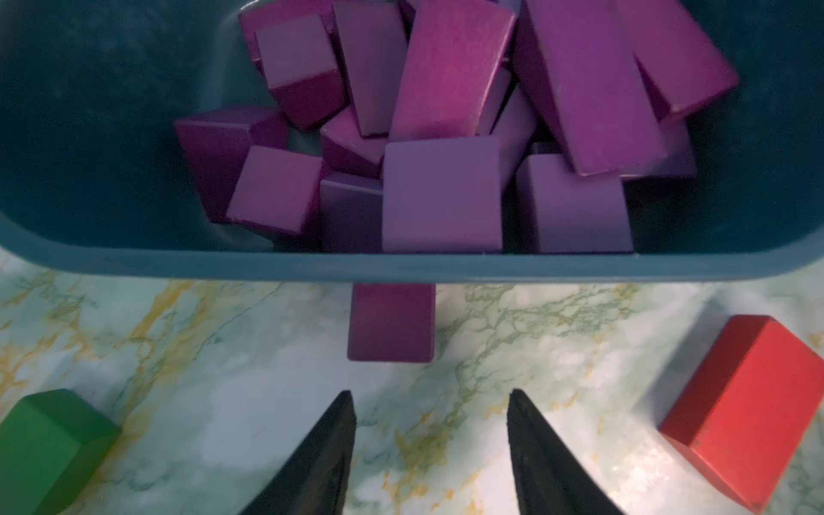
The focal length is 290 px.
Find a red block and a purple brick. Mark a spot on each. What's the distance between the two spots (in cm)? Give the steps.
Red block: at (742, 413), depth ≈ 10.6 cm
Purple brick: at (393, 310), depth ≈ 9.6 cm
Difference across the image ≈ 13.2 cm
Depth difference = 10.6 − 9.6 = 1.0 cm
Total distance = √(difference across the image² + depth difference²) = √(13.2² + 1.0²) = 13.2 cm
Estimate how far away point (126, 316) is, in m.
0.123
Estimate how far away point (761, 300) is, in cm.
12.8
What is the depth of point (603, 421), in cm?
11.8
